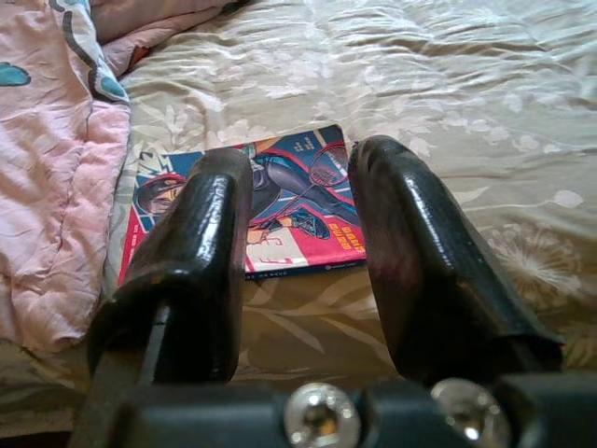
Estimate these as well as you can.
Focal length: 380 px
<question>From the camera, how far is the book @ 298,201? Report lengths in centimetres.</question>
<answer>34.2</answer>
<question>Is the spot at 184,195 or the spot at 482,161 the nearer one?</question>
<answer>spot at 184,195</answer>
<question>I need the actual distance from the book @ 298,201 to the spot at 555,39, not the on-screen one. Report lengths in centimetres.</question>
<answer>44.4</answer>
<question>Range to the spot at 555,39? Report lengths in centimetres.</question>
<answer>49.6</answer>
<question>For my depth test, please say which of the spot at 321,304 and the spot at 245,151 is the farther object.</question>
<answer>spot at 245,151</answer>
<question>checking depth order, the spot at 113,401 or the spot at 148,202 nearer the camera?</question>
<answer>spot at 113,401</answer>
